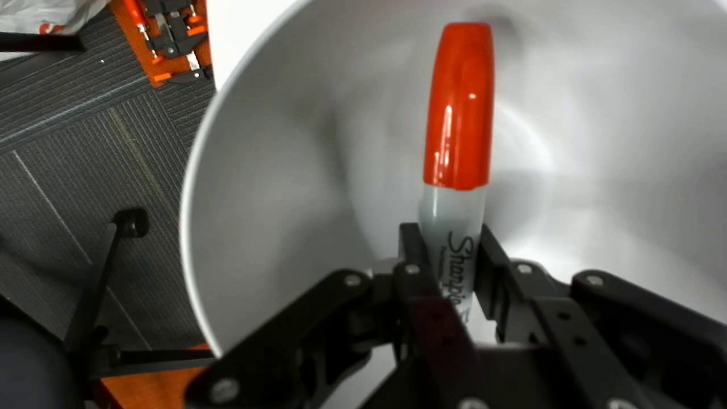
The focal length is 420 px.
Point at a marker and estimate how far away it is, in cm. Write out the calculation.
Location: (463, 78)
Opposite edges: (423, 168), (488, 174)
Apparent size = √((488 − 423)² + (174 − 168)²) = 65 px
Real size ≈ 2.1 cm
Distance from the camera = focal length × real size / apparent size = 420 × 2.1 / 65 = 13.6 cm
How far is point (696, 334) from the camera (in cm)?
9.7
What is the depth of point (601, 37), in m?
0.126
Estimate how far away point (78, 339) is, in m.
0.873
